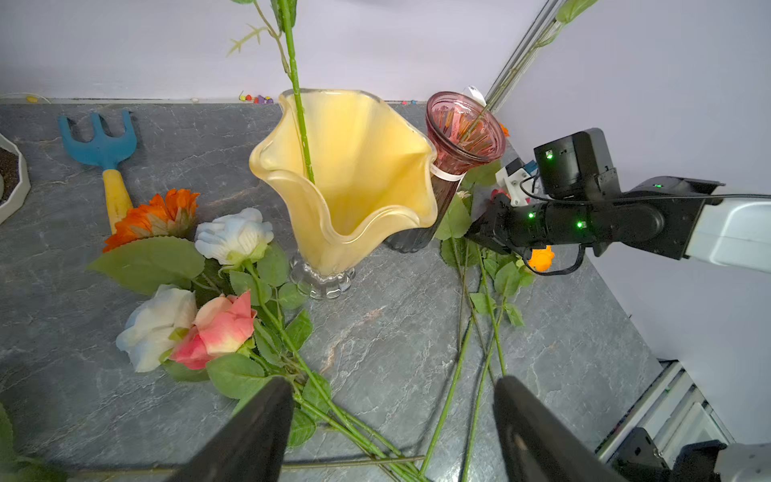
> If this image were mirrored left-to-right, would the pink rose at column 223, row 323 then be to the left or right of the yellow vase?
right
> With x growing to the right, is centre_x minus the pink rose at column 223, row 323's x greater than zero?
yes
